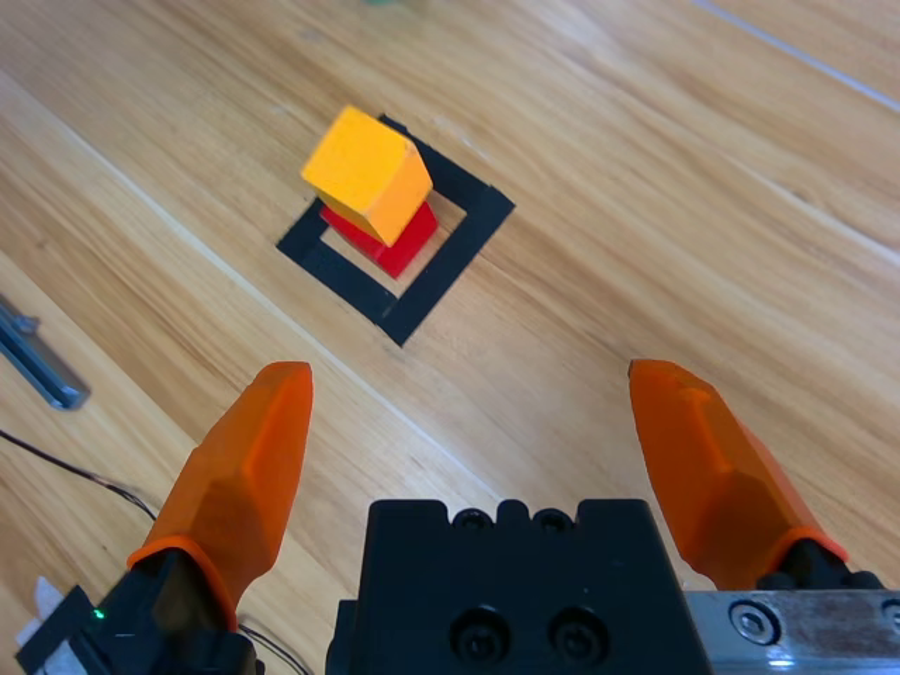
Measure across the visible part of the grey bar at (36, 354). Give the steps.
True span ≈ 2.3 cm
Edges: (20, 370), (47, 345)
Span in the image = sqrt((47 - 20)^2 + (370 - 345)^2) = 37 px
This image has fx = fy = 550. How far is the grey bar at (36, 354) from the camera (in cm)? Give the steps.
Depth = focal length * true span / span in the image = 550 * 2.3 / 37 = 34.2 cm
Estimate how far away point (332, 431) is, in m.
0.308
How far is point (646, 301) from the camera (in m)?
0.289
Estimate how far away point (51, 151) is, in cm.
37.2
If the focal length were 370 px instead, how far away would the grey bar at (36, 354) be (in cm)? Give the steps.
Depth = focal length * true span / span in the image = 370 * 2.3 / 37 = 23.0 cm
